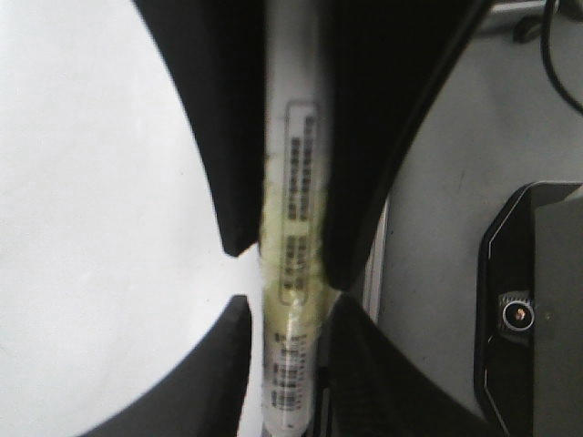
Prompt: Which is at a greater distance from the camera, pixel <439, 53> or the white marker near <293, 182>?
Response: The white marker near <293, 182> lies farther out.

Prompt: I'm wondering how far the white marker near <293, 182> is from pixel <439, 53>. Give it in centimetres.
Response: Close to 4 centimetres.

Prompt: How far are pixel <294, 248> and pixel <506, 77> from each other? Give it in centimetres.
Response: They're about 110 centimetres apart.

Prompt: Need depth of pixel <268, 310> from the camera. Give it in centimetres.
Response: The depth is 11 centimetres.

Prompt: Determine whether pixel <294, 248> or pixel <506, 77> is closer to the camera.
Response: Pixel <294, 248> is in front.

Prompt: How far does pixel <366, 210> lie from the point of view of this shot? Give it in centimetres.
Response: 9 centimetres from the camera.

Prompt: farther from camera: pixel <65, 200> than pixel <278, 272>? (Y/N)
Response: Y.

